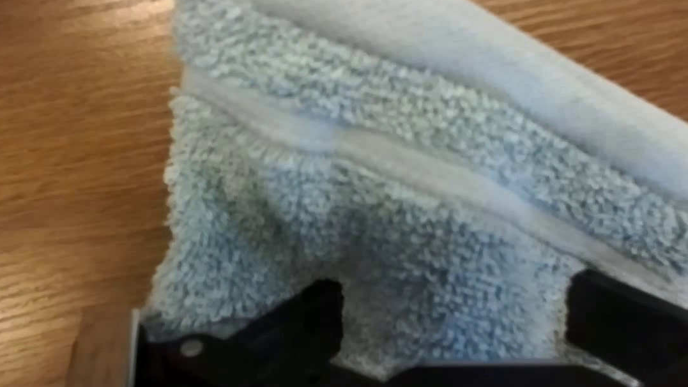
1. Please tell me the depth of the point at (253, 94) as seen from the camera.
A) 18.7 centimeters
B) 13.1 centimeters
B) 13.1 centimeters
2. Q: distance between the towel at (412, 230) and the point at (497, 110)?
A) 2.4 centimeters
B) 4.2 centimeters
B) 4.2 centimeters
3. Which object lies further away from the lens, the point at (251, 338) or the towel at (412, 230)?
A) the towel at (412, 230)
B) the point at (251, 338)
A) the towel at (412, 230)
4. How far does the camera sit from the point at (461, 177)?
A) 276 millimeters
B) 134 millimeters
B) 134 millimeters
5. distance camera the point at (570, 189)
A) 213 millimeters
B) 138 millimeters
B) 138 millimeters
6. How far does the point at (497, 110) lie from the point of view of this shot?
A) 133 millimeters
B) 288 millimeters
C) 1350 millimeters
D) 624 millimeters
A) 133 millimeters
